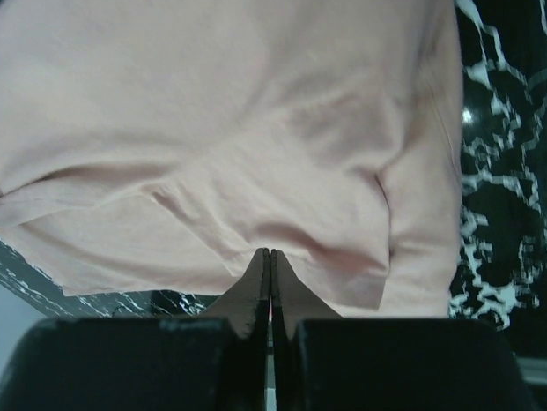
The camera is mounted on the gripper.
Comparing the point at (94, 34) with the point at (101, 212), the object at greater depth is the point at (101, 212).
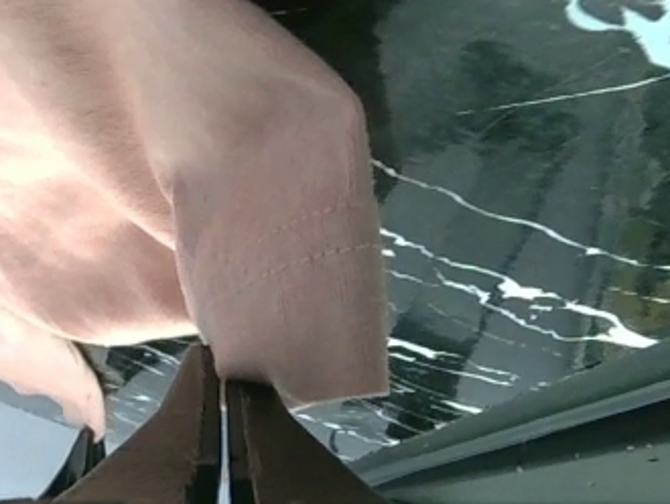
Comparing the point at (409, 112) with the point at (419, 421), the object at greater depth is the point at (419, 421).
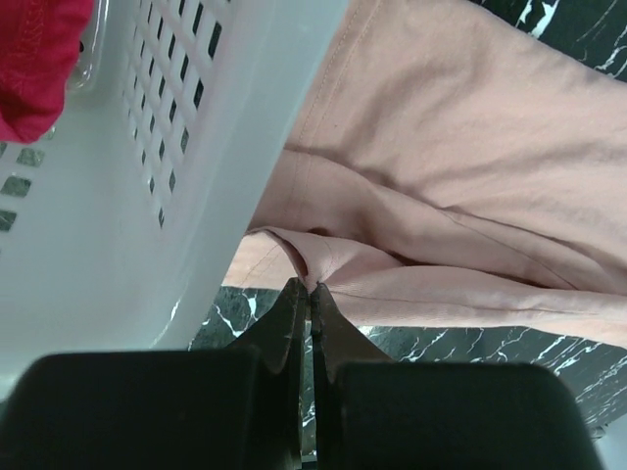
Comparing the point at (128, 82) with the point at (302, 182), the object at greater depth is the point at (302, 182).
